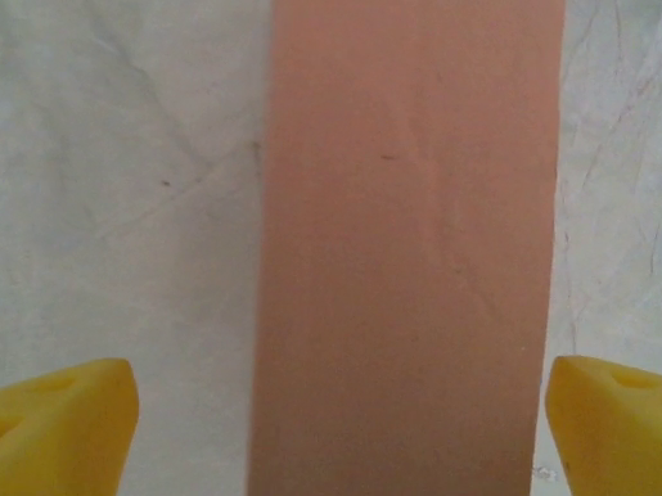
### For alignment with the salmon-orange thin-card paper box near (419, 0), is a left correction of the hand required? (Y/N)
N

### Work out how far the salmon-orange thin-card paper box is from the camera's viewpoint. In millimetres, please.
About 67 millimeters

